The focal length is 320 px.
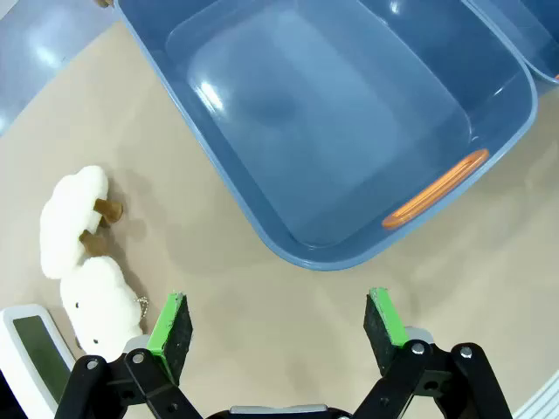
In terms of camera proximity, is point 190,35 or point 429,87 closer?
point 429,87

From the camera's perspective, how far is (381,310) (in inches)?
4.60

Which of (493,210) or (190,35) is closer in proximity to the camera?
(493,210)

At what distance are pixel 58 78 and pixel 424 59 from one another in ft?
1.321

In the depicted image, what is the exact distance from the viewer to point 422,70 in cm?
24.1

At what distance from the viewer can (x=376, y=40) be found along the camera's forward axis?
249 millimetres

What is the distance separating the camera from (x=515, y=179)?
8.97 inches

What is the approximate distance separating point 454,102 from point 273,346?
25.5 cm

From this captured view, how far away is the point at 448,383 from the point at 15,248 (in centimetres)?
41.2

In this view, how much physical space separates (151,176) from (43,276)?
0.171 meters

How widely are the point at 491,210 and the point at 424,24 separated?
0.165 metres

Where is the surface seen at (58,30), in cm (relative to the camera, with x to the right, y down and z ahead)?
(-130.0, -108.2, 131.0)

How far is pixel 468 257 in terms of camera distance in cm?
22.7

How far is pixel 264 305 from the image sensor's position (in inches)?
9.46

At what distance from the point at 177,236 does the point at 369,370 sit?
192 mm

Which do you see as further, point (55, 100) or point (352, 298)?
point (55, 100)

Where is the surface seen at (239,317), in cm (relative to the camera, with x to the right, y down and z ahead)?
(-3.1, 8.2, 24.1)

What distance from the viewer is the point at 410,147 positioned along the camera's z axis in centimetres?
23.5

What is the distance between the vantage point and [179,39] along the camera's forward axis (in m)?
0.266

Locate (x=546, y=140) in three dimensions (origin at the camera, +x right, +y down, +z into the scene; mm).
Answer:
(265, -73, 227)

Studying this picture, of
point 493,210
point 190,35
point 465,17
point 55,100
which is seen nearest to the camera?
point 465,17

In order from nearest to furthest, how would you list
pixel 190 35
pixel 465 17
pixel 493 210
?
pixel 465 17, pixel 493 210, pixel 190 35

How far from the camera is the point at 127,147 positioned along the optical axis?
0.269 m
